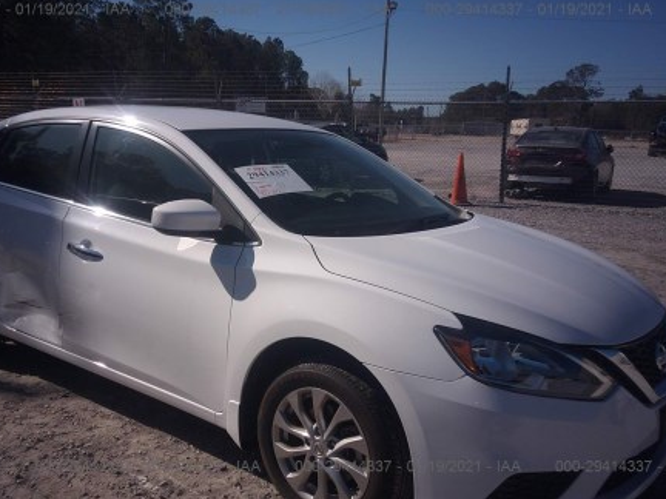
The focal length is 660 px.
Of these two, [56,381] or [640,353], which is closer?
[640,353]

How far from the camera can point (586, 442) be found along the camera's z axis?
2.35 meters

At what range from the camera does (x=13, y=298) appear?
3.74 m

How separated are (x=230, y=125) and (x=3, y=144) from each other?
63.1 inches

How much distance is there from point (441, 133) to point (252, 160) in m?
30.2

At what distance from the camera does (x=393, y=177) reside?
4025 mm

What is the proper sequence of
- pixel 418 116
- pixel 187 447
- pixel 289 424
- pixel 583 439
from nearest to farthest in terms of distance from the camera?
pixel 583 439 < pixel 289 424 < pixel 187 447 < pixel 418 116

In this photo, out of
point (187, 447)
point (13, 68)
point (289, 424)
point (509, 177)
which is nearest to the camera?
point (289, 424)

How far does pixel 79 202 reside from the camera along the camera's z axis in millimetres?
3487

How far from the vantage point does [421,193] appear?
397 cm

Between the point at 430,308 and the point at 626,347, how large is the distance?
0.77 metres

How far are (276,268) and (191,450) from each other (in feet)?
3.97

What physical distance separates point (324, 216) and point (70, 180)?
4.88 ft

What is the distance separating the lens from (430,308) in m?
2.44

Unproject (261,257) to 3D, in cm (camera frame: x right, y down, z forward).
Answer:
(-31, 4, 282)

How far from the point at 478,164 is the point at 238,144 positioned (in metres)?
21.6

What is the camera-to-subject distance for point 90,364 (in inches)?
135

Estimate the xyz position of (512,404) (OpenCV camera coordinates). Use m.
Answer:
(0.61, 0.53, 2.30)

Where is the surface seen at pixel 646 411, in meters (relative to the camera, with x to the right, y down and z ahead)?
(1.16, 0.60, 2.52)

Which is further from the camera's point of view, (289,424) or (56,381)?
(56,381)

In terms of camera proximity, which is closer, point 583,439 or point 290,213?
point 583,439

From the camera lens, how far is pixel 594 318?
8.55ft

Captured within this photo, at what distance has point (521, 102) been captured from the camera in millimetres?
12774
